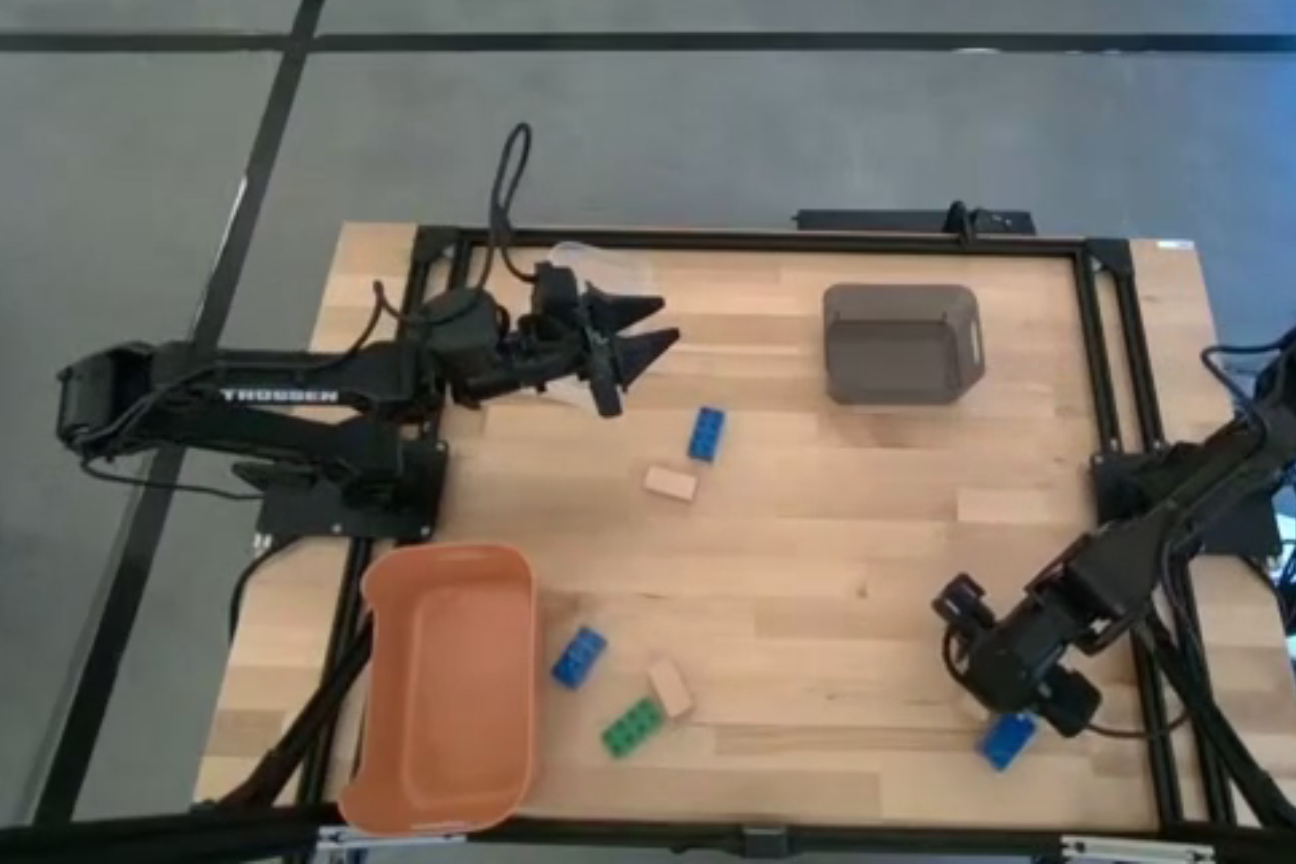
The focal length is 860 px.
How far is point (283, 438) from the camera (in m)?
0.841
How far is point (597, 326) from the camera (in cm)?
87.2
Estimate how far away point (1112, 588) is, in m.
0.726
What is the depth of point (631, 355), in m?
0.812
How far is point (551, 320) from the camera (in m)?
0.776
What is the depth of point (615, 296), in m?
0.859
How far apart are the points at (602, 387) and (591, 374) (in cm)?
1.5
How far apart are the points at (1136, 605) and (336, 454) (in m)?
0.782
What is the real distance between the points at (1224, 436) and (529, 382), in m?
0.662
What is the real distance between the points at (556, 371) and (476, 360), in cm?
8.8
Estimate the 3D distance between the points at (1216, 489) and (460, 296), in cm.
64.4
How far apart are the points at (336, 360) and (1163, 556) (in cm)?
73.3
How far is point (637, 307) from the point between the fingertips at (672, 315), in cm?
4.1
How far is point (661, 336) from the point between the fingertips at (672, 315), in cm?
4.2
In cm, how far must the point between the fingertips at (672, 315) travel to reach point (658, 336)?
4.4
